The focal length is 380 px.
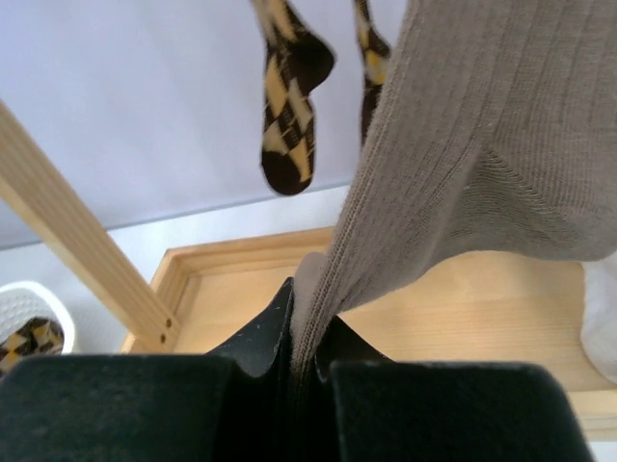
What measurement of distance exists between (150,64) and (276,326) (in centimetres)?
54.9

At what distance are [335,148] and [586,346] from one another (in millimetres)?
416

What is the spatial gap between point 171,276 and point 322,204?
9.77 inches

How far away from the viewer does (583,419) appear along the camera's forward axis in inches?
10.55

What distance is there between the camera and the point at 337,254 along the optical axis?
8.3 centimetres

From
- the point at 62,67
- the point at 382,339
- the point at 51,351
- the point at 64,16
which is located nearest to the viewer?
the point at 382,339

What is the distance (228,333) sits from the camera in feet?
1.460

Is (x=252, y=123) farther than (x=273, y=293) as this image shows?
Yes

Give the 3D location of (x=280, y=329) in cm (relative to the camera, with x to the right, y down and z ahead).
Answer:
(-0.7, 2.4, 9.5)

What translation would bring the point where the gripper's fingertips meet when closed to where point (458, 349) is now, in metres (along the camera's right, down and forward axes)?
(0.148, 0.091, 0.212)

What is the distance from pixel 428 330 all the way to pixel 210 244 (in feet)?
0.951

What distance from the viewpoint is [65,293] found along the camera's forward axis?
0.589 m

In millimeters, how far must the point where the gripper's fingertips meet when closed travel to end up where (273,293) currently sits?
333

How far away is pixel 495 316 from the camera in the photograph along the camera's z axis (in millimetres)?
377

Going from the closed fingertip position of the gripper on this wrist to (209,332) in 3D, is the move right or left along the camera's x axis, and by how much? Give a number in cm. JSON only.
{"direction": "left", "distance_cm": 11.5}

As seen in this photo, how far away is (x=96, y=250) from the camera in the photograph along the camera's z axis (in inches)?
13.80

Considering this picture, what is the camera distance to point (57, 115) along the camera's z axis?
1.914ft

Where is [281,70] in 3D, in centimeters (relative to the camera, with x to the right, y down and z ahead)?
(-1.4, -8.4, 19.2)

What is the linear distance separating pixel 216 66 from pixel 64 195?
0.979 ft

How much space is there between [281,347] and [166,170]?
0.624 m

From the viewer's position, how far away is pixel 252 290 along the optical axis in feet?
1.597

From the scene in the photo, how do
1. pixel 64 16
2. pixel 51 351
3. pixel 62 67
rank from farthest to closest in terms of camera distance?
pixel 62 67 > pixel 64 16 > pixel 51 351

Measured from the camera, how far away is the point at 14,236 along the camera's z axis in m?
0.757

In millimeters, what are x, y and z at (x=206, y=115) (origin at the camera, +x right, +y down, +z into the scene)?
(-156, -181, 576)

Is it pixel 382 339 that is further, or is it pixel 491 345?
pixel 382 339

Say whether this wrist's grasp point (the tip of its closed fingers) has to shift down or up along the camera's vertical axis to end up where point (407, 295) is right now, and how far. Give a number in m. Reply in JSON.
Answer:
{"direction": "down", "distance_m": 0.048}
